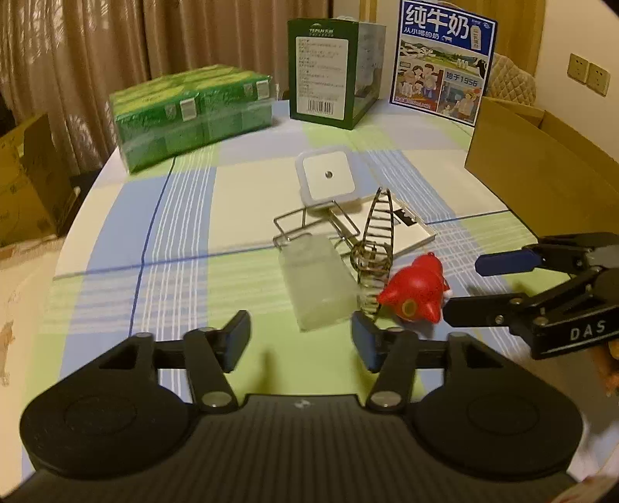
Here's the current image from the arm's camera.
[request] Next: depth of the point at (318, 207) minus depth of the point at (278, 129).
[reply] -16.1 centimeters
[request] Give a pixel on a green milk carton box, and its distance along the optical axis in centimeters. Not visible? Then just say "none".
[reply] (333, 74), 42.2 centimeters
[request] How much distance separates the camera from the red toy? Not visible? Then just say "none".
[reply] 19.6 centimeters
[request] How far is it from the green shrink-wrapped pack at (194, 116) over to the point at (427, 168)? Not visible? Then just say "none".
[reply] 36.3 centimeters
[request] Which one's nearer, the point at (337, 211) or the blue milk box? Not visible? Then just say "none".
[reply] The point at (337, 211)
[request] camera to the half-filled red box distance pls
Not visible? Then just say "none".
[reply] none
